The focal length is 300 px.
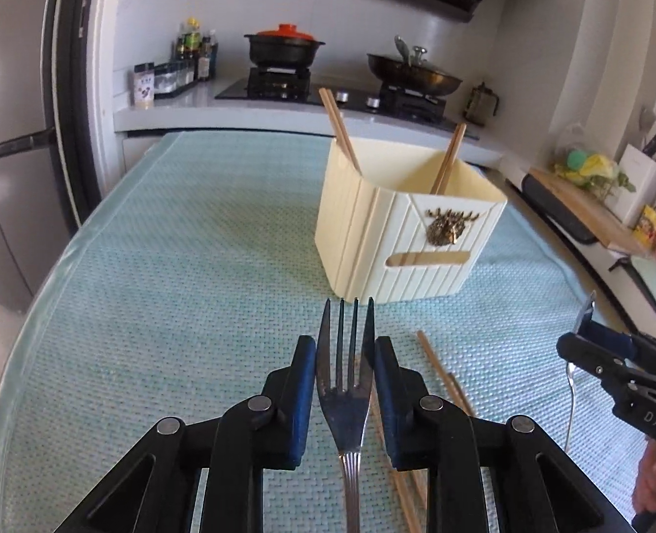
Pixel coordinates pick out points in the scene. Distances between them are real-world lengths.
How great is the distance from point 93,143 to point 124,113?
101 mm

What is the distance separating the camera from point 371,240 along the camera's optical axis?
23.9 centimetres

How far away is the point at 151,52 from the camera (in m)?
0.608

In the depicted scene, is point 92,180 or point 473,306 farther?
point 92,180

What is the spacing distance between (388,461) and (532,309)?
0.924 ft

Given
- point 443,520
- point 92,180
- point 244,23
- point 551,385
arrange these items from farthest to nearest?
1. point 244,23
2. point 92,180
3. point 551,385
4. point 443,520

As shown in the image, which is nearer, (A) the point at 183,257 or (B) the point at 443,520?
(B) the point at 443,520

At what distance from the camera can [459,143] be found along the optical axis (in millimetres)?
320

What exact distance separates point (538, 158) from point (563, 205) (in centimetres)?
42.2

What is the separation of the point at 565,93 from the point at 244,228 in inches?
40.59

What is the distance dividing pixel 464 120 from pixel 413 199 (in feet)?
3.587

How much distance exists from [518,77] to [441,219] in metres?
1.081

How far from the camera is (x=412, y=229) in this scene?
23.6cm

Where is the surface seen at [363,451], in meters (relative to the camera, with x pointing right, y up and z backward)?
(0.024, -0.130, -0.184)

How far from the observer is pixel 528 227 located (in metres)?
0.511

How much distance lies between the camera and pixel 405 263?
0.867 ft

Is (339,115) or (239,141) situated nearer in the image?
(339,115)

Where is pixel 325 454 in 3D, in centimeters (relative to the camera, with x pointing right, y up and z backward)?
(-0.3, -12.8, -17.9)

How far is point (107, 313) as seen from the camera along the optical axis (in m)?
0.229

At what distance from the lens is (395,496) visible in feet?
0.520

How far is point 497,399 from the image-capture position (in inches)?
8.88

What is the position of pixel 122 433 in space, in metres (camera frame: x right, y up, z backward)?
(-0.149, -0.118, -0.156)

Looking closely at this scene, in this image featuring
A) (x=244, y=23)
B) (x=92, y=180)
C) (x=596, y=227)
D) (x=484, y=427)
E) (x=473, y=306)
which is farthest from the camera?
(x=244, y=23)
